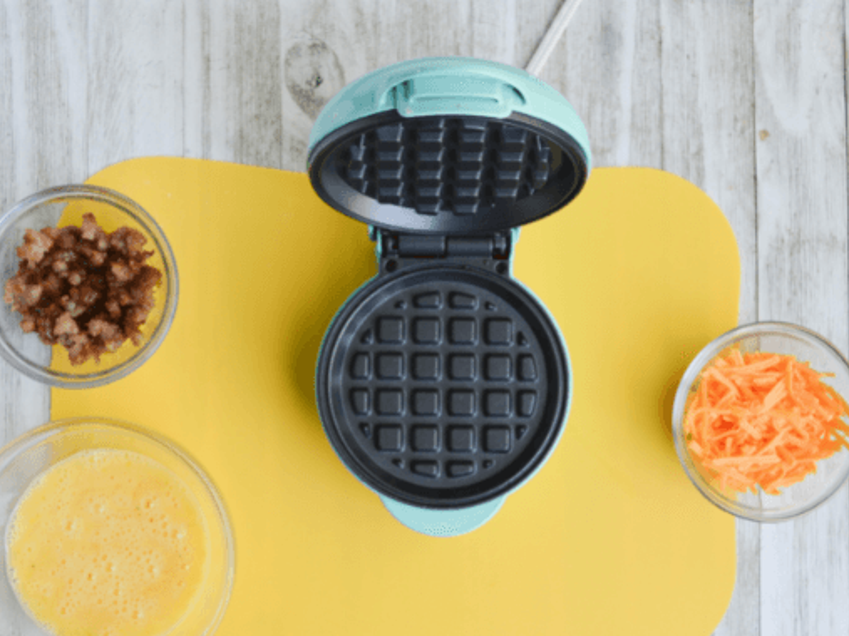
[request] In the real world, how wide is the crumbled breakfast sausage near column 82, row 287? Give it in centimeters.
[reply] roughly 6.8 cm
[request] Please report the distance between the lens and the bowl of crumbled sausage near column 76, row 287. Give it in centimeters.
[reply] roughly 43.6 cm
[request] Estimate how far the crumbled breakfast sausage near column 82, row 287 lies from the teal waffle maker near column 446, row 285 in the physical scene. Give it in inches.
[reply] roughly 6.4 in
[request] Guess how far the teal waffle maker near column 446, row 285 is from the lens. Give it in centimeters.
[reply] roughly 44.5 cm
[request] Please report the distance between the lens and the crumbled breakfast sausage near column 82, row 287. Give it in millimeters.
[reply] roughly 436 mm
